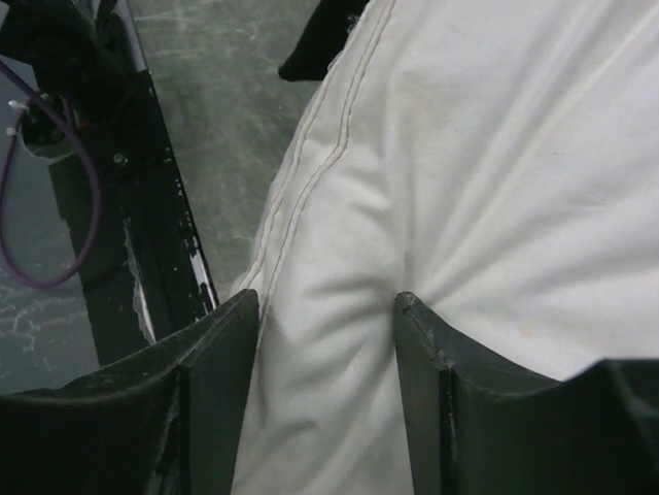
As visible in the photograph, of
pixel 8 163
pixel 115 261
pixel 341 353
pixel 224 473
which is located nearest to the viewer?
pixel 224 473

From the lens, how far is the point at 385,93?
156mm

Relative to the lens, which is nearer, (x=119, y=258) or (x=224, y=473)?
(x=224, y=473)

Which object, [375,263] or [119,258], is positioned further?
[119,258]

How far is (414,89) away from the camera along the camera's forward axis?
0.511 ft

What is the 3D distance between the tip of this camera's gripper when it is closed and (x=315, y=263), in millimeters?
17

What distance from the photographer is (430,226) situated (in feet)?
0.486

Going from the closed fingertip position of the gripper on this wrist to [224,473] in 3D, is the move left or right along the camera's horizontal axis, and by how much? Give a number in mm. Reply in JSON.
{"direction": "left", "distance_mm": 24}

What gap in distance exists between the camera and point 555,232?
14.5 centimetres

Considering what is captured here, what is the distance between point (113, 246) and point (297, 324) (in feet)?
1.185

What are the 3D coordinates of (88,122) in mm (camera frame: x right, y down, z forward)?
(-246, -128, 461)

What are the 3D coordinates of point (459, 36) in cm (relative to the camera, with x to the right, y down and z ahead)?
(4.7, -7.6, 15.8)

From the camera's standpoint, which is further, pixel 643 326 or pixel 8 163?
pixel 8 163

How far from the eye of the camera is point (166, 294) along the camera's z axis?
418 millimetres

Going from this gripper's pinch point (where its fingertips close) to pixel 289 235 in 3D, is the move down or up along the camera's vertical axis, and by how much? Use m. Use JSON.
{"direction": "up", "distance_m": 0.022}

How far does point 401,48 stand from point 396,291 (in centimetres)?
8.7

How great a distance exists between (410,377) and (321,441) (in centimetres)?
4.1

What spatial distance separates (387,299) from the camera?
0.140 m

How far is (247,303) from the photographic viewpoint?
0.133 m

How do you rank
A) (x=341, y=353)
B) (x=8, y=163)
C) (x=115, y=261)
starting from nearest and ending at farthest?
1. (x=341, y=353)
2. (x=115, y=261)
3. (x=8, y=163)

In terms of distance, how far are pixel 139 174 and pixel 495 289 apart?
0.405 meters

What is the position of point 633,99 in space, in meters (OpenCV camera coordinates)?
(0.106, -0.052, 0.151)

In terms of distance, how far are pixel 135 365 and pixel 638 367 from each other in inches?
3.22

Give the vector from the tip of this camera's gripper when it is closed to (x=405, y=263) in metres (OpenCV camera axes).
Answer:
(0.025, -0.013, -0.006)

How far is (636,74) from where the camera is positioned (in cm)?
15.2

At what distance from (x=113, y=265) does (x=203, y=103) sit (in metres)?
0.186

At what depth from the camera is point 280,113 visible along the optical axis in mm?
453
